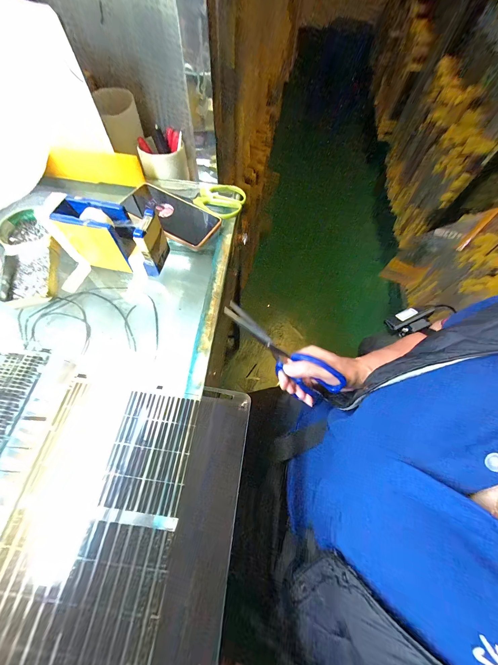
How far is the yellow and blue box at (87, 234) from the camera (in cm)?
32.2
